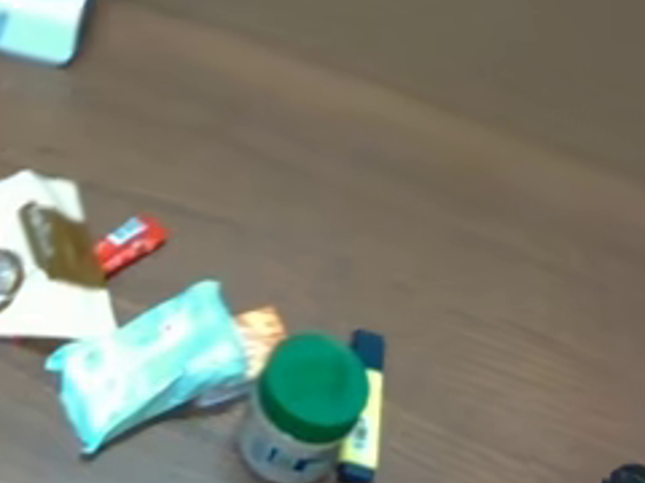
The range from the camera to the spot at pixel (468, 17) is 83.3 centimeters.
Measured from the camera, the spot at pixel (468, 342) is 70.7 centimeters away.
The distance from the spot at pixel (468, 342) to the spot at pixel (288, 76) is 33.2 centimeters.
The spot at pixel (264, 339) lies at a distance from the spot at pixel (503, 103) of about 40.0 centimeters.
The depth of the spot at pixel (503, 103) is 88.6 centimeters.
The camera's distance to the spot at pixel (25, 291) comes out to 58.2 centimeters.
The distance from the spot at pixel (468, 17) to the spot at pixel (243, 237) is 31.1 centimeters.
